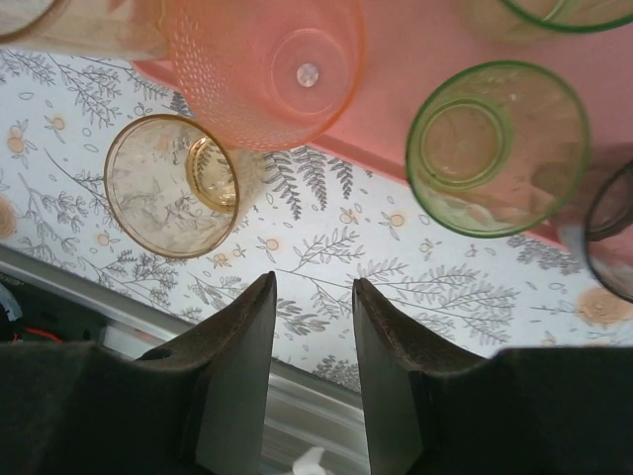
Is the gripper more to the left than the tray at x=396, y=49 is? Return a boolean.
True
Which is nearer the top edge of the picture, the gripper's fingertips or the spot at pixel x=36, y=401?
The gripper's fingertips
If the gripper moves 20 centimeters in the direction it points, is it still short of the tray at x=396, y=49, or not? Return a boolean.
False
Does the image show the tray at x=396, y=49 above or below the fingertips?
Above
